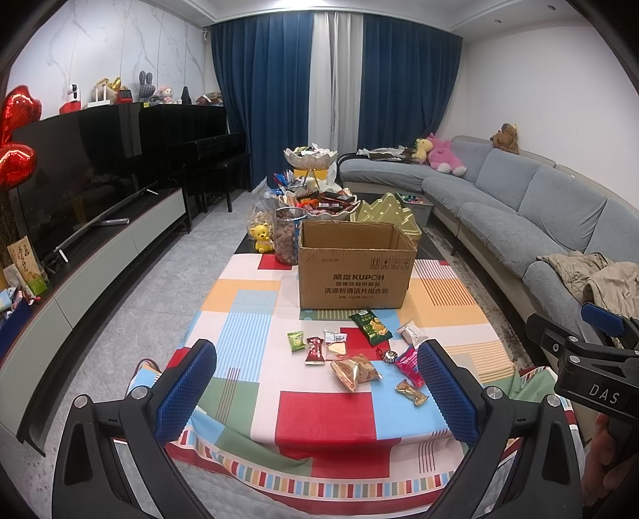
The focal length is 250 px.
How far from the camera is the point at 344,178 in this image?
2.091 metres

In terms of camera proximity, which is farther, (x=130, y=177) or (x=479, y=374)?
(x=130, y=177)

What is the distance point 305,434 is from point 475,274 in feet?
4.936

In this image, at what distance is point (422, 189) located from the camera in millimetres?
1969

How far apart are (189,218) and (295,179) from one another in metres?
1.120

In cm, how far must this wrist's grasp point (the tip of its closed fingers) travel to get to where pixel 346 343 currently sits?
35.2

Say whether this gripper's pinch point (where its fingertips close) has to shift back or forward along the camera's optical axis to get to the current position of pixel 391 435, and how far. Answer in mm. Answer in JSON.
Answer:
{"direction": "forward", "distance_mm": 169}

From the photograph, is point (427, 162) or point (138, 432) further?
point (427, 162)

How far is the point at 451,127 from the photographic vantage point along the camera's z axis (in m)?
2.385

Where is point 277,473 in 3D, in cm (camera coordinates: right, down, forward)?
(-6.2, 31.6, 28.5)

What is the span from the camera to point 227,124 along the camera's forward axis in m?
2.508

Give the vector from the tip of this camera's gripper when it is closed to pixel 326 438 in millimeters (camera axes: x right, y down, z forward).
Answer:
(14, 212, 171)

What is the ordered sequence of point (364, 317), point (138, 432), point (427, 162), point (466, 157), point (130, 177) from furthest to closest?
point (427, 162)
point (466, 157)
point (130, 177)
point (364, 317)
point (138, 432)

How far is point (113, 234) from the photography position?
97.5 centimetres

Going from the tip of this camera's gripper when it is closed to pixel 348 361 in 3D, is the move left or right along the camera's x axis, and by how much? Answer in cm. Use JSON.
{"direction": "right", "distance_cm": 5.2}

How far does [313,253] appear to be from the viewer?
45.7cm

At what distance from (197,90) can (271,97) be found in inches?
37.15

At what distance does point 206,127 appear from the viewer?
207.8 centimetres

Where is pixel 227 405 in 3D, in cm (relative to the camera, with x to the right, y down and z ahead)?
(-14.7, 21.8, 34.0)

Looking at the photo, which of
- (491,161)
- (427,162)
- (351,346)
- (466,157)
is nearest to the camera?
(351,346)

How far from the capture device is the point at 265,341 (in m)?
0.463

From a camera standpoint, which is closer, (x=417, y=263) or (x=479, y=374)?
(x=479, y=374)

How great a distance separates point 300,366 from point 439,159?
256.2 cm

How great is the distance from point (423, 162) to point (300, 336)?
2628 millimetres

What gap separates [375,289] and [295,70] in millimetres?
2769

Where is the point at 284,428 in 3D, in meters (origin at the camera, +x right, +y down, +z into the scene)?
(-0.049, 0.237, 0.315)

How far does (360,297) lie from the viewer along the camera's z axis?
516 millimetres
